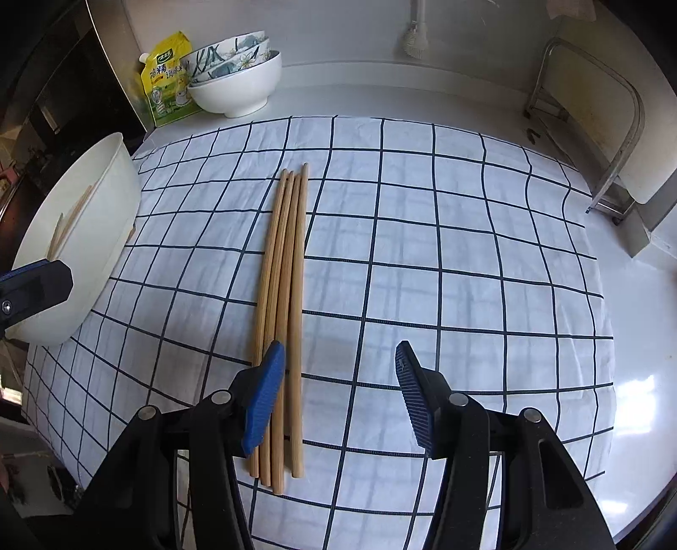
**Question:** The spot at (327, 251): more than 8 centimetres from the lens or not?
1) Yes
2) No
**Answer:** 1)

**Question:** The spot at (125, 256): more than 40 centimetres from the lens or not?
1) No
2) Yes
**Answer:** 1)

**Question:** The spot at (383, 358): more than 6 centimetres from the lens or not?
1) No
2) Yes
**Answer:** 2)

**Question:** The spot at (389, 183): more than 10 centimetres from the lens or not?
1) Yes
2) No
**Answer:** 1)

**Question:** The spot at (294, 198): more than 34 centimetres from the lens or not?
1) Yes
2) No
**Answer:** 2)

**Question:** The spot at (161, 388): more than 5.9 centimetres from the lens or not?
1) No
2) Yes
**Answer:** 2)

